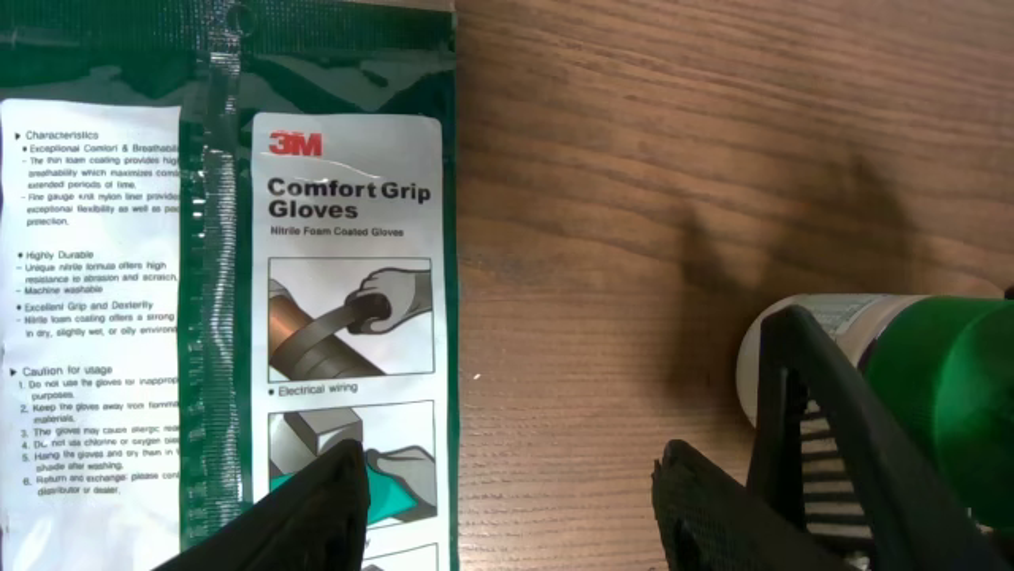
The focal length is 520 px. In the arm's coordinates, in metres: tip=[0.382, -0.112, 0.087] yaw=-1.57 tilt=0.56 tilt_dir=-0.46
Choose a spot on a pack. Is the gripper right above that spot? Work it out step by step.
Pack: pixel (230, 278)
Going straight down, the gripper lands at: (443, 395)
Offset right in the image ≈ -0.065 m
Offset up in the image ≈ 0.038 m
Image right, in the arm's axes = (cos(yaw), sin(yaw)) = (cos(-1.57), sin(-1.57)) = (0.001, -1.000)
Image up, in the arm's axes = (-sin(yaw), cos(yaw)) = (1.000, 0.001)
Move = offset right × image right + offset up × image up = -0.065 × (0.001, -1.000) + 0.038 × (1.000, 0.001) = (0.038, 0.065) m
New position = tip + move = (0.382, -0.112) + (0.038, 0.065) = (0.420, -0.047) m
Distance to move = √(0.038² + 0.065²) = 0.075 m
Lined up (within 0.02 m)? 0.075 ≥ 0.02, so no
